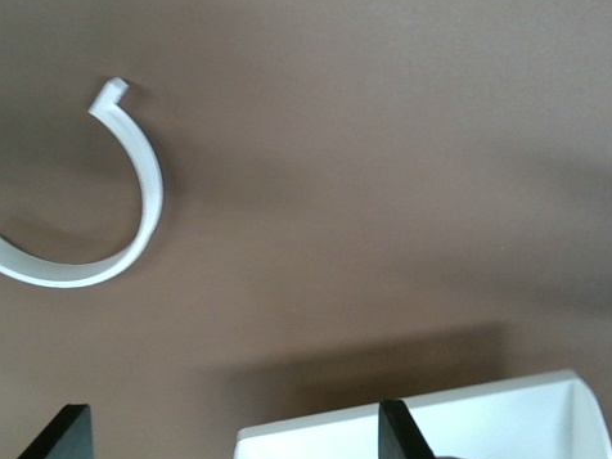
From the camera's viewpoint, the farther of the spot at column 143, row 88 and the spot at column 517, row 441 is the spot at column 517, row 441.
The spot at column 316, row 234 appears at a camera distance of 40.8 cm.
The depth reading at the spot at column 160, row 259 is 40.8 cm.
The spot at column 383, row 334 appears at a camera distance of 45.6 cm.
